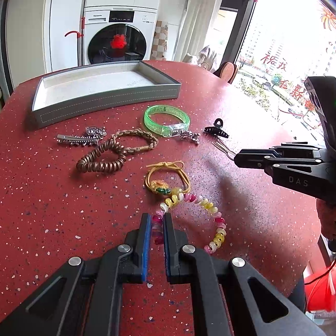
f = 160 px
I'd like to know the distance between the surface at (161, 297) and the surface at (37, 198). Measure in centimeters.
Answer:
Around 16.4 cm.
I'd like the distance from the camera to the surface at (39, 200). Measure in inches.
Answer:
Around 5.2 in.
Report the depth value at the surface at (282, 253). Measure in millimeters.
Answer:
Around 149 mm.
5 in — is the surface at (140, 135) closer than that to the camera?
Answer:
No.
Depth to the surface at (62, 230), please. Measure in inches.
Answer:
Around 4.8 in.
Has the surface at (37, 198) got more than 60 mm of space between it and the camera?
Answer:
Yes.
